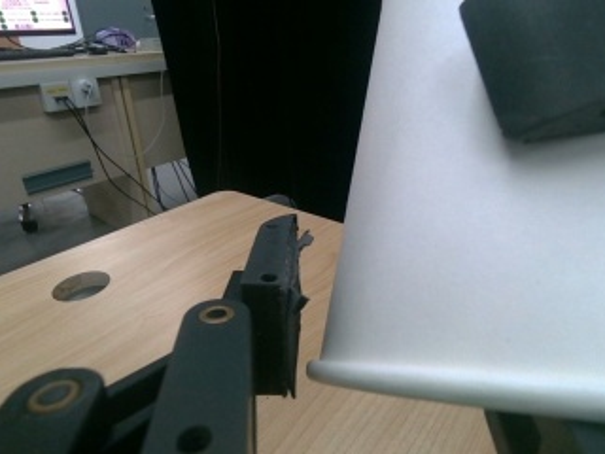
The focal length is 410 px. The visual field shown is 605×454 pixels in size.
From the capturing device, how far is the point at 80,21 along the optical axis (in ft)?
5.612

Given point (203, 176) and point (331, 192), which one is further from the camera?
point (203, 176)

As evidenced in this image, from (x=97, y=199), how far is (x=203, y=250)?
165.6cm

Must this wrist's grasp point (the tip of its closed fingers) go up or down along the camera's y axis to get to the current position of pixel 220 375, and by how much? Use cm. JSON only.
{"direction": "down", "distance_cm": 2.0}

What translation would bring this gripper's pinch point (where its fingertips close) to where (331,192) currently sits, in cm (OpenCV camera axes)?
(7.8, -10.9, 114.6)

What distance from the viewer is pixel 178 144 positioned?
1.653 metres

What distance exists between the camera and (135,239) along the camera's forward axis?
0.466m

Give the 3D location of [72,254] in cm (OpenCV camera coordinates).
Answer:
(-24.6, 2.9, 44.1)

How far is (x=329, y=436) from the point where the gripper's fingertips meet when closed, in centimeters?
17.0

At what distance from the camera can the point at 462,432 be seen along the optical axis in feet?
0.758

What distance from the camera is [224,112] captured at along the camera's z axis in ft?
4.416

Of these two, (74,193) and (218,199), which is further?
(74,193)

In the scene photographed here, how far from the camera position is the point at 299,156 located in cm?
129.1

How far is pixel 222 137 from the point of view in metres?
1.390

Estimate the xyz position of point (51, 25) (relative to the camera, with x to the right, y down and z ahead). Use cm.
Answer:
(-96.8, -77.9, 158.8)

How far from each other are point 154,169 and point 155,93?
1.052ft

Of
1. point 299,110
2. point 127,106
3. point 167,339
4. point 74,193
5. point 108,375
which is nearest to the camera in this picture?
point 108,375

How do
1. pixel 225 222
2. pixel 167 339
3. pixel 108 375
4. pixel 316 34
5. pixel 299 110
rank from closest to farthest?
pixel 108 375
pixel 167 339
pixel 225 222
pixel 316 34
pixel 299 110

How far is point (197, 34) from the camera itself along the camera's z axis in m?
1.254

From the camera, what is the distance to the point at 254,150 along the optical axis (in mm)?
1381

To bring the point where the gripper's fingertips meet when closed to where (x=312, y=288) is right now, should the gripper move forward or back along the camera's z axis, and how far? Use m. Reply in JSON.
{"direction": "forward", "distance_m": 0.254}

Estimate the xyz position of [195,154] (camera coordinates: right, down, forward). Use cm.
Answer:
(-37.4, -25.6, 144.7)

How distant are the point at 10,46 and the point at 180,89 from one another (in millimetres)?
810

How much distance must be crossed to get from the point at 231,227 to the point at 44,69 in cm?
114.7

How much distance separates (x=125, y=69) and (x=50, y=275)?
4.015ft

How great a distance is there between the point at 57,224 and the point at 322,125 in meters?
1.417

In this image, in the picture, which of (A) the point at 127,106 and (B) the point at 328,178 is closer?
(B) the point at 328,178
